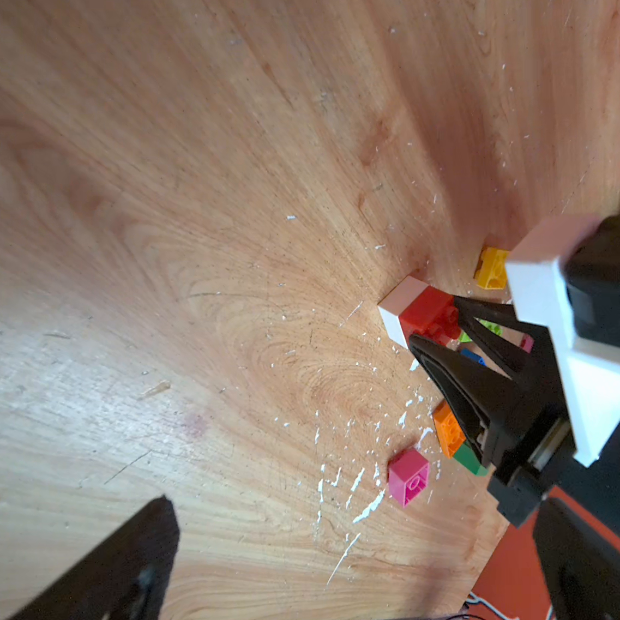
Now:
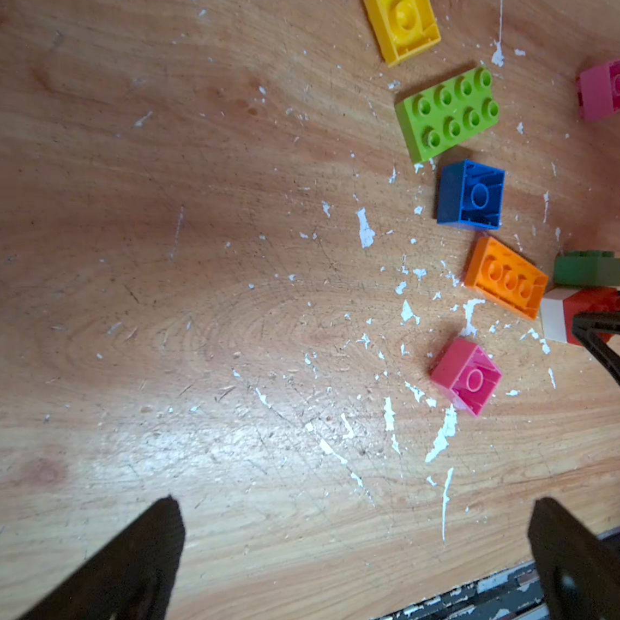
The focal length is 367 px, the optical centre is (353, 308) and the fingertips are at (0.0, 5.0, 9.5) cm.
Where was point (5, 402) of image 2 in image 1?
[213, 368]
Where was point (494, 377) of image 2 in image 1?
[422, 486]
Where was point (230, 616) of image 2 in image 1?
[199, 588]
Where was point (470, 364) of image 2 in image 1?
[419, 472]
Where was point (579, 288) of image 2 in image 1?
[475, 451]
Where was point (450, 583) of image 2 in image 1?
out of view
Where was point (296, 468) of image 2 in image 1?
[300, 493]
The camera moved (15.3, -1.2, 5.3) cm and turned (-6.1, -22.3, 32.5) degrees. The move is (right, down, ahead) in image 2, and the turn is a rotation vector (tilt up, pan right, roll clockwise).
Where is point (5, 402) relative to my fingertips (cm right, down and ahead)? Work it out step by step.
Match in image 1: (213, 368)
Lens distortion: small
With the camera's turn undone = (213, 368) rotated by (6.1, 22.3, -32.5) degrees = (395, 351)
Shift in x = 395 - 5 = 390 px
Pixels from centre = 395 - 353 = 42 px
Depth = (focal length * move right - pixels from centre * move ahead) / shift = (367 * 15.3 - 42 * 5.3) / 390 = (5615.1 - 222.6) / 390 = 5392.5 / 390 = 13.8 cm
Right of the camera: about -13.2 cm
Down from the camera: about 3.3 cm
Offset = (right, down, depth) - fingertips = (-13.2, 3.3, 13.8) - (0.0, 5.0, 9.5) = (-13.2, -1.7, 4.3) cm
Between the fingers? no
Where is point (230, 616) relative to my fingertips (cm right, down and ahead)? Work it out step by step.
Match in image 1: (199, 588)
Lens distortion: small
With the camera's turn undone = (199, 588) rotated by (6.1, 22.3, -32.5) degrees = (496, 528)
Shift in x = 496 - 230 = 266 px
Pixels from centre = 496 - 353 = 143 px
Depth = (focal length * move right - pixels from centre * move ahead) / shift = (367 * 15.3 - 143 * 5.3) / 266 = (5615.1 - 757.9) / 266 = 4857.2 / 266 = 18.3 cm
Right of the camera: about -6.2 cm
Down from the camera: about 14.4 cm
Offset = (right, down, depth) - fingertips = (-6.2, 14.4, 18.3) - (0.0, 5.0, 9.5) = (-6.2, 9.4, 8.8) cm
Between the fingers? no
